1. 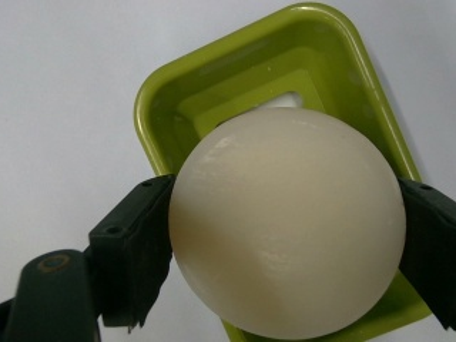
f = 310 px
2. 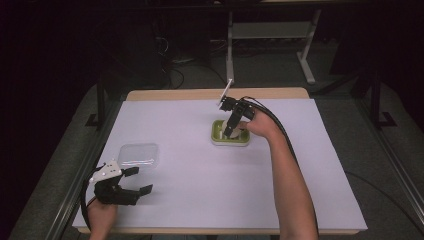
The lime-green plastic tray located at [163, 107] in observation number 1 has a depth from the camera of 0.129 m.
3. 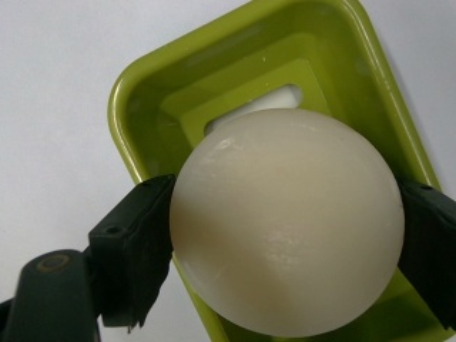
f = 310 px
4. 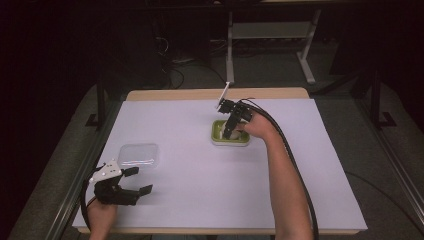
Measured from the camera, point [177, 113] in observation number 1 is 0.139 m away.
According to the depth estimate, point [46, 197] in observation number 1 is 0.168 m from the camera.
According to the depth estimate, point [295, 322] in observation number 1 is 0.077 m from the camera.
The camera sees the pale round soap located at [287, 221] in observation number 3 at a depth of 0.075 m.
